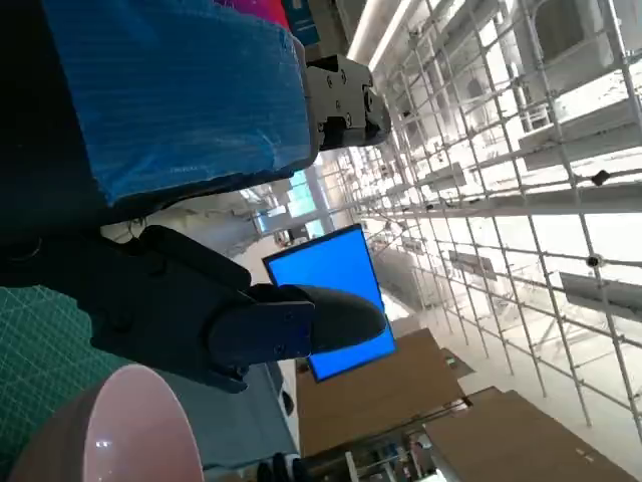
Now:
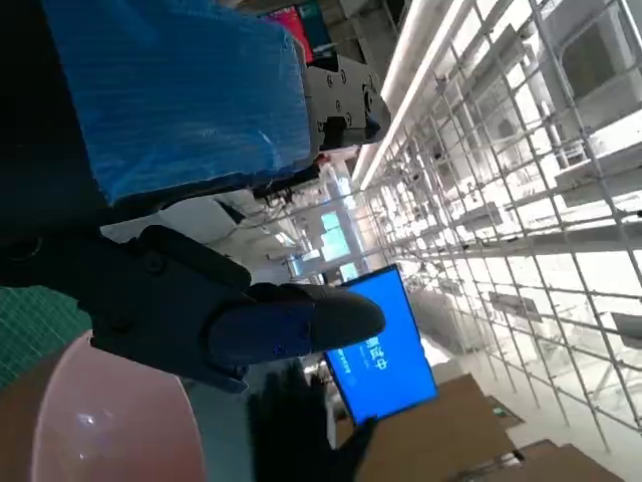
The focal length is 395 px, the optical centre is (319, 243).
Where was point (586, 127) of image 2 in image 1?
[552, 90]
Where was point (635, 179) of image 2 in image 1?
[593, 145]
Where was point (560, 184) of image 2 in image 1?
[523, 147]
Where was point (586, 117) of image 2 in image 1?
[552, 81]
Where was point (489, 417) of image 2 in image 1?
[442, 367]
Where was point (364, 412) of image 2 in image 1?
[326, 367]
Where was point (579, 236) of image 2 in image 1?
[536, 199]
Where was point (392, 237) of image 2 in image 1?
[358, 195]
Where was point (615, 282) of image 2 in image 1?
[566, 244]
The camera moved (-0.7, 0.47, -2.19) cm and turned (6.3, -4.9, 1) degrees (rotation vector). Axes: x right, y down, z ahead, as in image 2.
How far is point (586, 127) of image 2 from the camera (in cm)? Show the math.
Same point in image 1: (552, 90)
Lens distortion: small
Corrected for the turn = (552, 90) rotated by (-6.3, 4.9, -1) degrees = (588, 127)
Shift in x = 588 - 586 = 2 px, too small to triangulate
Depth by eye: about 288.8 cm
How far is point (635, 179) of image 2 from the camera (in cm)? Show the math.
Same point in image 1: (593, 145)
Lens distortion: small
Corrected for the turn = (593, 145) rotated by (-6.3, 4.9, -1) degrees = (638, 180)
Shift in x = 638 - 635 = 3 px, too small to triangulate
Depth by eye: about 263.0 cm
